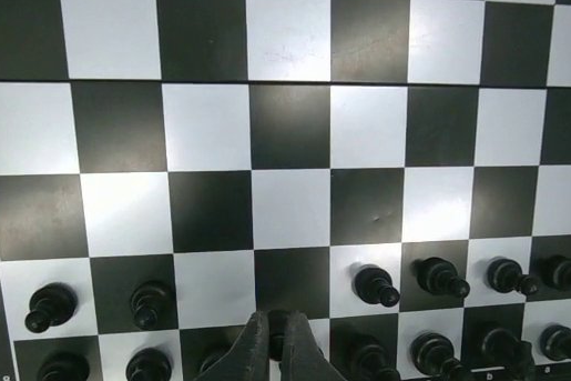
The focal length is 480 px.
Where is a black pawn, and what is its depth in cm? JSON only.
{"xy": [52, 303], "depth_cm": 17.5}
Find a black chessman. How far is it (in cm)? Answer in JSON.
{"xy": [431, 348], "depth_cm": 21.1}
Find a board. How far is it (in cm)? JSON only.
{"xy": [228, 144], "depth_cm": 18.3}
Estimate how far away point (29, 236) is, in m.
0.18
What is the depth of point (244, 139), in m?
0.18
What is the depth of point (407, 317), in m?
0.21
